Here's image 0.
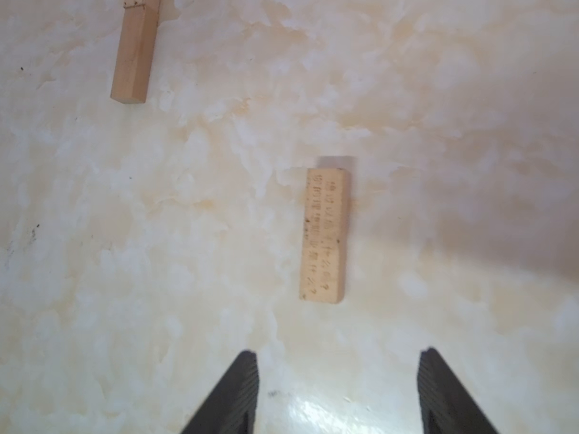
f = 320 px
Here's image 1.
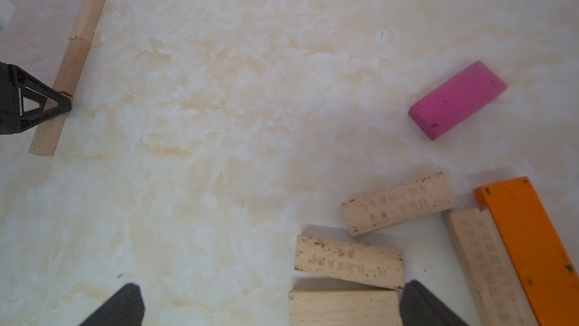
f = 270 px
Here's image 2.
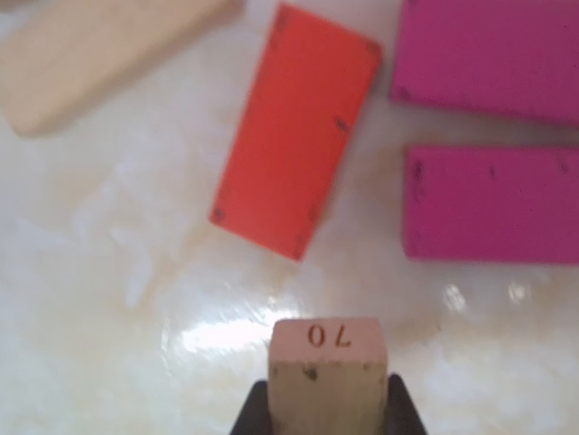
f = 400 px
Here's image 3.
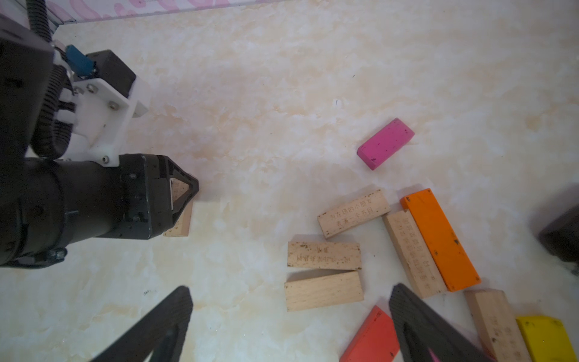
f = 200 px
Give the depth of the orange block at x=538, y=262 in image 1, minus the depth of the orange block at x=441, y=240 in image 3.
-3.4 cm
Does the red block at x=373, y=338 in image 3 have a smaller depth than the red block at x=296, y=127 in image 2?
No
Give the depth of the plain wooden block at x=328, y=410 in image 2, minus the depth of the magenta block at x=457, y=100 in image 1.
-13.2 cm
